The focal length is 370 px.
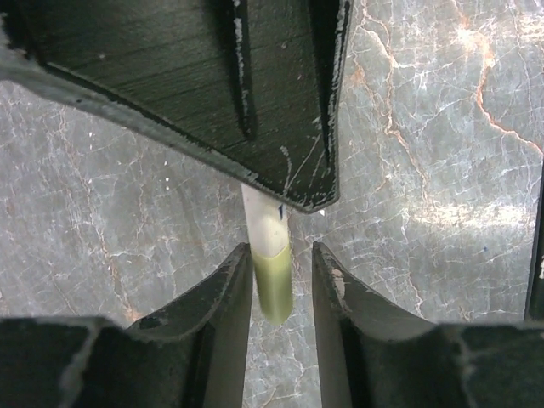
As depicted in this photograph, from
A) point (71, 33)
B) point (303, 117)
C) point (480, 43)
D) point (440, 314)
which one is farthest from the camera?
point (440, 314)

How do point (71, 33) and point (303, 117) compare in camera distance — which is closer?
point (71, 33)

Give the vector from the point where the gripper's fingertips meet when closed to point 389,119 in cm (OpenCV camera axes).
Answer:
(8.4, -8.2, 12.2)

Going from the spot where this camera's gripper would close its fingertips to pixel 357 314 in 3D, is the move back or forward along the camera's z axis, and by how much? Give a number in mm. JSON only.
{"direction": "back", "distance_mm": 71}

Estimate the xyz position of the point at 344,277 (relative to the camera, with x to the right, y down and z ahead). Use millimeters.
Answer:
(21, 21, 106)

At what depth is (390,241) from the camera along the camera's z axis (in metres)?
0.287

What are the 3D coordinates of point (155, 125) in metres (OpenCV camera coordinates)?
(-0.022, -0.015, 0.071)

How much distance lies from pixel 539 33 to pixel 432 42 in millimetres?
71

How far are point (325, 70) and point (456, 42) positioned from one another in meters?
0.222

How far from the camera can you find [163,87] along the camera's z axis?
0.070 metres

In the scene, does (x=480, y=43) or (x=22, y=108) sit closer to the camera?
(x=480, y=43)

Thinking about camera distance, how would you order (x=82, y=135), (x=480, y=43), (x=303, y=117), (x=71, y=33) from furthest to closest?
(x=82, y=135) → (x=480, y=43) → (x=303, y=117) → (x=71, y=33)

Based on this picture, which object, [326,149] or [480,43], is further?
[480,43]

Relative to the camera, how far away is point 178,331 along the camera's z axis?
6.9 cm

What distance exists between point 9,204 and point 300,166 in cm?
35.3

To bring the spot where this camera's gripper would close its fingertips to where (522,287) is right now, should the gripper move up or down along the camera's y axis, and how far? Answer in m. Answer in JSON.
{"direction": "down", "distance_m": 0.046}

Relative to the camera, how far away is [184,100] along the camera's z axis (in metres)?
0.073

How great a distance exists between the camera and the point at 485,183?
0.875ft

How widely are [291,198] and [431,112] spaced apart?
0.692 ft

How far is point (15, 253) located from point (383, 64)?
0.368m

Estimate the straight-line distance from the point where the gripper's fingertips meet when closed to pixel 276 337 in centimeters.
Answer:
19.8

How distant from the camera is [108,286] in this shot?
342 millimetres

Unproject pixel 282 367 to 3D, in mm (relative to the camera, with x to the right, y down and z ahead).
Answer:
(10, 145, 325)

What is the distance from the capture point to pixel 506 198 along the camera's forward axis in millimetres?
266

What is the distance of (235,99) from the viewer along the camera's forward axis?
0.079 meters

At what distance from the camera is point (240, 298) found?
0.100 meters

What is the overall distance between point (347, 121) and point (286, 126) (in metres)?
0.201
